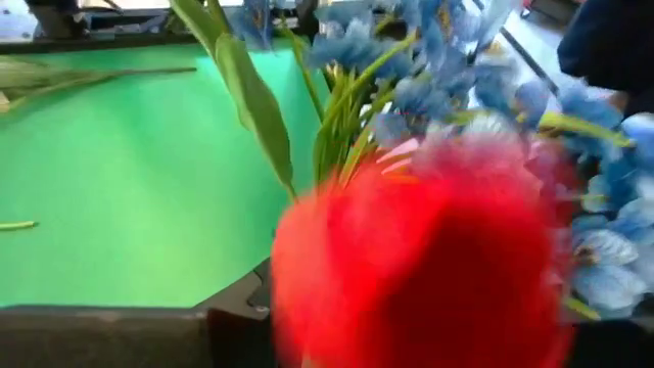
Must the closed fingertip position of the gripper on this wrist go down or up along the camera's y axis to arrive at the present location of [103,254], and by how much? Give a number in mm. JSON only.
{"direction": "down", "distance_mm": 49}

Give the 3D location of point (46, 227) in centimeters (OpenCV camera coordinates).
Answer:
(-29.6, 4.2, 34.1)

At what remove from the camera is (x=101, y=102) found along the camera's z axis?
43.7 centimetres

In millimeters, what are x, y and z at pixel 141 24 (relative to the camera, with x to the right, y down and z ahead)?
(-290, -251, 502)

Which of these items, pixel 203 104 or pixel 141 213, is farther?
pixel 203 104

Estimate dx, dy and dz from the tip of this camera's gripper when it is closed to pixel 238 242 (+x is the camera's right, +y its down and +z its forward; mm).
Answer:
(-112, 42, 257)

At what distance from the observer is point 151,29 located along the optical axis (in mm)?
501

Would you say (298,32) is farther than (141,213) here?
Yes

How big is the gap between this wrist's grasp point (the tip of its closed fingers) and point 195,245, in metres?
0.296

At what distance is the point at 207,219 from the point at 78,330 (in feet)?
1.179

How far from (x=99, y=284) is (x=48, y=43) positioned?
0.366m

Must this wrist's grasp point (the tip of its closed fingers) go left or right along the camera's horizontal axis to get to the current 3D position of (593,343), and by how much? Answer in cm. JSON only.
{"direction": "right", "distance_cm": 2.4}

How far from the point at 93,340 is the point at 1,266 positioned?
0.409 meters

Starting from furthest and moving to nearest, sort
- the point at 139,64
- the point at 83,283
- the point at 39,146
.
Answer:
the point at 139,64
the point at 39,146
the point at 83,283

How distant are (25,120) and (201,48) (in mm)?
250

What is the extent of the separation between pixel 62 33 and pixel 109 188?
26.5 cm

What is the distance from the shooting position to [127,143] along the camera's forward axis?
1.346 ft

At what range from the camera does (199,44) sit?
52.6 centimetres

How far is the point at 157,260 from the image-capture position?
0.342 meters

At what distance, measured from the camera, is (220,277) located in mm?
343

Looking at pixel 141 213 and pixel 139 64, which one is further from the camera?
pixel 139 64

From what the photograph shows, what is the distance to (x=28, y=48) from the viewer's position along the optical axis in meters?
0.453

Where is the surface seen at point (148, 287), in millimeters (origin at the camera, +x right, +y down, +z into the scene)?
(-181, 100, 327)

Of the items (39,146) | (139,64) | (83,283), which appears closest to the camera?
(83,283)

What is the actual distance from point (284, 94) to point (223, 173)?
0.535ft

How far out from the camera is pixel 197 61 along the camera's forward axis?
0.505m

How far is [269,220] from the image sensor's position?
15.21 inches
